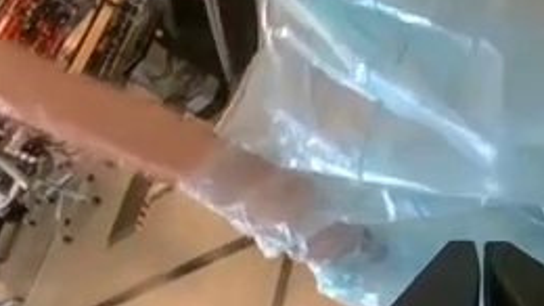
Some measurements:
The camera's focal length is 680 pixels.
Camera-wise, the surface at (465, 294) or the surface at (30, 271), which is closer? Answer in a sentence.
That would be the surface at (465, 294).
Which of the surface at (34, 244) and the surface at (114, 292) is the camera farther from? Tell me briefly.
The surface at (34, 244).
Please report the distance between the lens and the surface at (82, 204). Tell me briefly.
Around 17.2 ft.
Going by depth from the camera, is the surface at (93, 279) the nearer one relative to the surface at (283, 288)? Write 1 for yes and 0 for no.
0
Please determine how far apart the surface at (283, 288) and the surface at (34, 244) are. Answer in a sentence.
The distance is about 11.3 ft.
